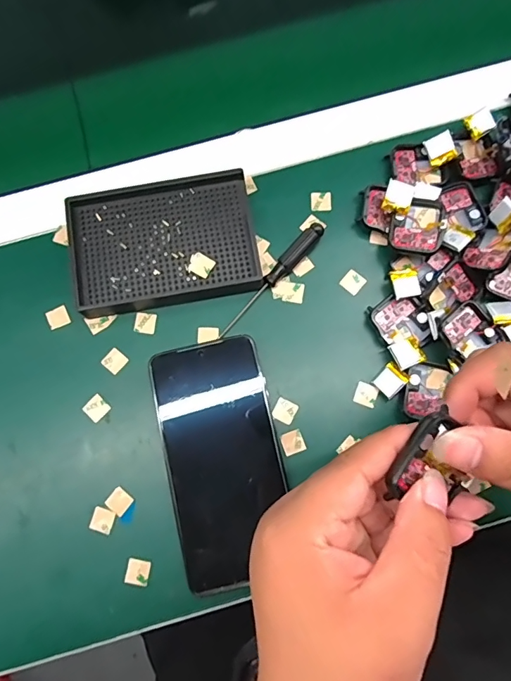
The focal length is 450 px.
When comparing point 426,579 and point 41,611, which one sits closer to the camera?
point 426,579

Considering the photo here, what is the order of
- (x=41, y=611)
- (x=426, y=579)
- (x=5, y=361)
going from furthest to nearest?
(x=5, y=361)
(x=41, y=611)
(x=426, y=579)

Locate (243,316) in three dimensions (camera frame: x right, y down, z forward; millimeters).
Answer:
(-9, -18, 343)

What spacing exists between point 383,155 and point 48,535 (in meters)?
0.380

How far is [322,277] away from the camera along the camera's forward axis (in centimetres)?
34.8

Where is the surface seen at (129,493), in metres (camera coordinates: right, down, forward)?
(-0.089, 0.108, 0.319)

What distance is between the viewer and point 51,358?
0.341 meters

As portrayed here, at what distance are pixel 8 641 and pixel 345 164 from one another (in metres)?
0.424

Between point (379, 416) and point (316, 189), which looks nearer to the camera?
point (379, 416)

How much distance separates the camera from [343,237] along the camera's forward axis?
0.354 metres

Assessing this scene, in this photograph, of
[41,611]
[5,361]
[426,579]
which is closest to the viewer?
[426,579]

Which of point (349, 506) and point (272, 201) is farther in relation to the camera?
point (272, 201)

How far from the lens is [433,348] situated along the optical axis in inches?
12.96

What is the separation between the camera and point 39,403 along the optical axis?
0.335 metres

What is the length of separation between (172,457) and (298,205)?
0.701 ft

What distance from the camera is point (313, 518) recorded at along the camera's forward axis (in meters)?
0.184

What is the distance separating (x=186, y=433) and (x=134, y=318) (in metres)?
0.098

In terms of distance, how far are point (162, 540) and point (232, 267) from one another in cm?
19.9

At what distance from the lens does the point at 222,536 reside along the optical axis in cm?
30.1

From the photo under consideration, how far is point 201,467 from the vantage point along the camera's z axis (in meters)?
0.308

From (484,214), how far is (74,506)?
1.196 feet

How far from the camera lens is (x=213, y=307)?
0.348 metres

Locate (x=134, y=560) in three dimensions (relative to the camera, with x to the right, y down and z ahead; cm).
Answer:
(-8.3, 15.0, 31.1)
